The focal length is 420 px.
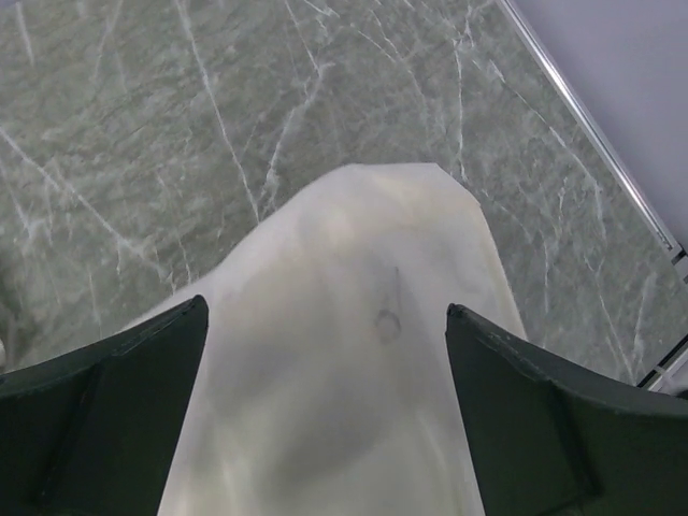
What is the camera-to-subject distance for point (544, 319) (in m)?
0.478

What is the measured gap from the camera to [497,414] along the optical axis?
0.100 m

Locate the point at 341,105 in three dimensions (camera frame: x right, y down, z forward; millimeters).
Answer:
(-1, -169, 458)

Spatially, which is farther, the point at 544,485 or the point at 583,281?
the point at 583,281

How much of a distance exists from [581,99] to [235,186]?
1.478 ft

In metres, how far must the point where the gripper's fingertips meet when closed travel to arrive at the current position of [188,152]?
0.328

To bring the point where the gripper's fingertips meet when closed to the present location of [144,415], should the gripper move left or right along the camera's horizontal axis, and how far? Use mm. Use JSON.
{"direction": "left", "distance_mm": 43}

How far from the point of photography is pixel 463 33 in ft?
1.660

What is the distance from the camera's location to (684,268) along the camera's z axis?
54.2 centimetres

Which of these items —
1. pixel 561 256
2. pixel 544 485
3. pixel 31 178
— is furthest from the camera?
pixel 561 256

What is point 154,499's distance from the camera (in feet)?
0.363

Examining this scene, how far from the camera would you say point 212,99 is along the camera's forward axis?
0.427 metres

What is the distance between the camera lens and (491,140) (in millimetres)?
495

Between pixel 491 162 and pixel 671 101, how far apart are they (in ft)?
0.730

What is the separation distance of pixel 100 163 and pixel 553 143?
50.5cm

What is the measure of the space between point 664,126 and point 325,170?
16.66 inches

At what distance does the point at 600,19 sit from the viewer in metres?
0.499

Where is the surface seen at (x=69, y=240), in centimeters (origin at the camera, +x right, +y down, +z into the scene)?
(-25.0, -1.9, 38.1)

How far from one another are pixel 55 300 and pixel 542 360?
1.349ft

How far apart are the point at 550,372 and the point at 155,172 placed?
0.406 m

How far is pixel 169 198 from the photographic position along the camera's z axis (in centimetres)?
40.5

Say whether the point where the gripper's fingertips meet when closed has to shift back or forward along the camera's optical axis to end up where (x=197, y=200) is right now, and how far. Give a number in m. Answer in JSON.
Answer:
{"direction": "forward", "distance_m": 0.262}

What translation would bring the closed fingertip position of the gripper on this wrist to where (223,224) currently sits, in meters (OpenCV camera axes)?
(-0.111, -0.054, 0.264)

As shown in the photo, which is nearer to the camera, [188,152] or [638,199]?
[188,152]

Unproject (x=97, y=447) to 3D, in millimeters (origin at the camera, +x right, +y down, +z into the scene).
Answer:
(-50, 38, 84)

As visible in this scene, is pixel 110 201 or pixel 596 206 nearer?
pixel 110 201

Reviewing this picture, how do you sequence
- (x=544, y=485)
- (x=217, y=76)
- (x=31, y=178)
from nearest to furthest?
(x=544, y=485) → (x=31, y=178) → (x=217, y=76)
